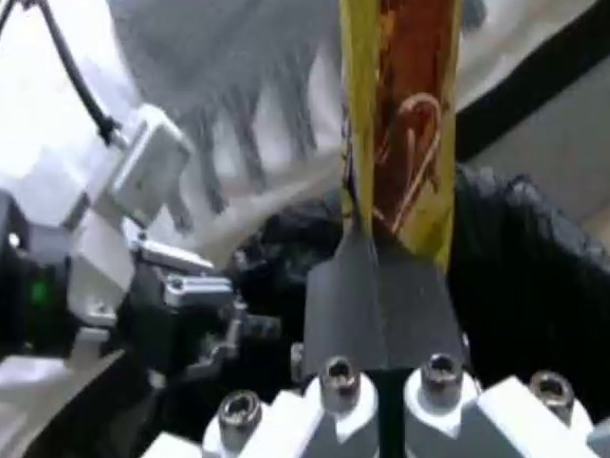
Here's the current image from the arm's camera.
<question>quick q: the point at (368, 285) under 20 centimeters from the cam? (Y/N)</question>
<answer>Y</answer>
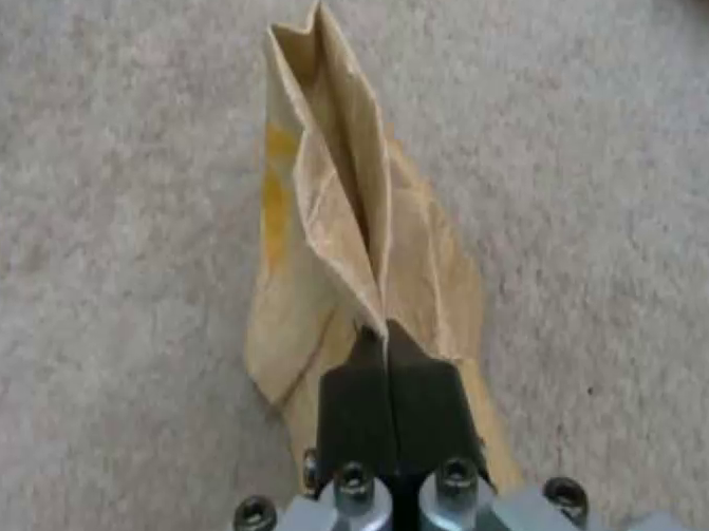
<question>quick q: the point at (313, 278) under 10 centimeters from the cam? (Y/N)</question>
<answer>N</answer>
